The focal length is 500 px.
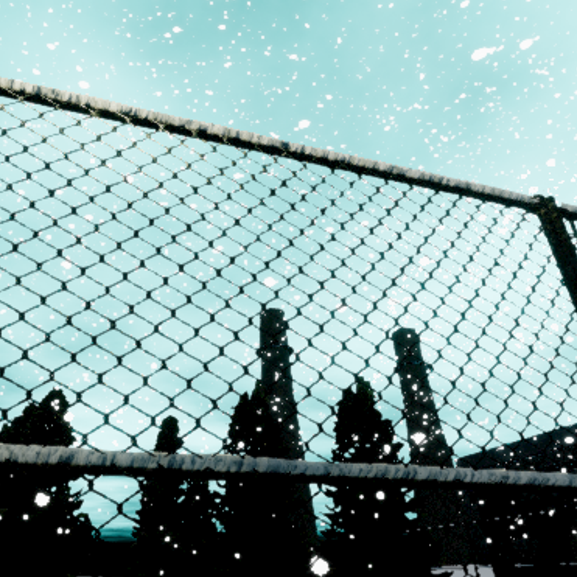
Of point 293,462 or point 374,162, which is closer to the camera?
point 293,462

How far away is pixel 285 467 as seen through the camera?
1706 mm

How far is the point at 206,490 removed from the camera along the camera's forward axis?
6344 centimetres

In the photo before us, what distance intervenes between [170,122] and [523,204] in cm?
208

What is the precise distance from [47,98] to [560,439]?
79.3 metres

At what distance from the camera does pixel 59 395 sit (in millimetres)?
36216

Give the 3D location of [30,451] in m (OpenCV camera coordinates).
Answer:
(-0.79, 0.50, 1.38)

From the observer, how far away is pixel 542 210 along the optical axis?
3.20 meters

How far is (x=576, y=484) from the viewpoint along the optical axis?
2.22m

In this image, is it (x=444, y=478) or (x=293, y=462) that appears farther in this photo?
(x=444, y=478)

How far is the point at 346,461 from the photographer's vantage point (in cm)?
3028

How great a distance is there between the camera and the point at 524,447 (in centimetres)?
7433

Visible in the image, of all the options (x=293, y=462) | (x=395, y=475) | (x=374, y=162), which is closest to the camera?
(x=293, y=462)

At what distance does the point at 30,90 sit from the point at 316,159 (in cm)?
139

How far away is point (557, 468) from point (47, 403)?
36599 millimetres

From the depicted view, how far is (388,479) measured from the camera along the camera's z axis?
6.11 feet

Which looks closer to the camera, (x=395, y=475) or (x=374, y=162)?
(x=395, y=475)

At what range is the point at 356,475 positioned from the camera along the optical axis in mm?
1813

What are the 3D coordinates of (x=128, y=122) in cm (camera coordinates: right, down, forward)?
(-75, -75, 223)

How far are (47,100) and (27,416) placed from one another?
45132mm

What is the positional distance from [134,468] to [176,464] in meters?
0.14

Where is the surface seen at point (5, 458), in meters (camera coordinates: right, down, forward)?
(-0.85, 0.51, 1.35)

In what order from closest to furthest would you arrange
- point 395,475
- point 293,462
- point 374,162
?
point 293,462
point 395,475
point 374,162
